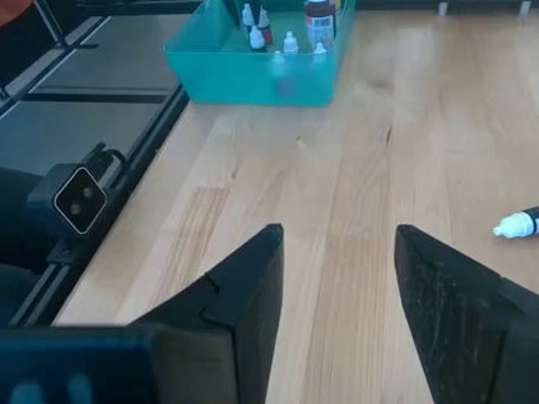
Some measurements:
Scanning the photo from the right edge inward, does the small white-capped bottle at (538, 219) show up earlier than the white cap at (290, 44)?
yes
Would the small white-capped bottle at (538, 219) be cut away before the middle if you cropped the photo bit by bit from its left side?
no
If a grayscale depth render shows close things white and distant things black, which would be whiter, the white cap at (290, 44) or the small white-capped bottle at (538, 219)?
the small white-capped bottle
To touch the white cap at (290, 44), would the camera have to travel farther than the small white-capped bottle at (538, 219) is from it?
yes
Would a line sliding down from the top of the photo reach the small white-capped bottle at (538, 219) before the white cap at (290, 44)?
no
